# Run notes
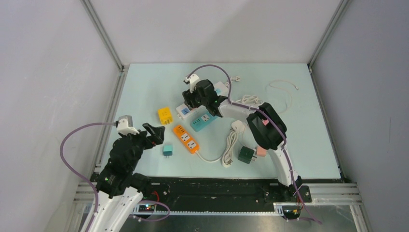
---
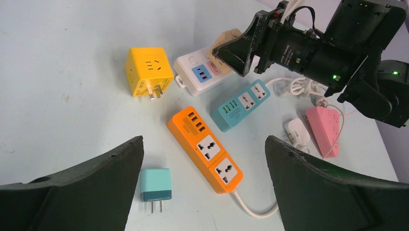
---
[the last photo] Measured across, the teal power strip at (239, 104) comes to 48 millimeters.
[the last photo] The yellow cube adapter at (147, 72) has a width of 80 millimeters.
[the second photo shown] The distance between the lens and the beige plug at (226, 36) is 359 millimeters.
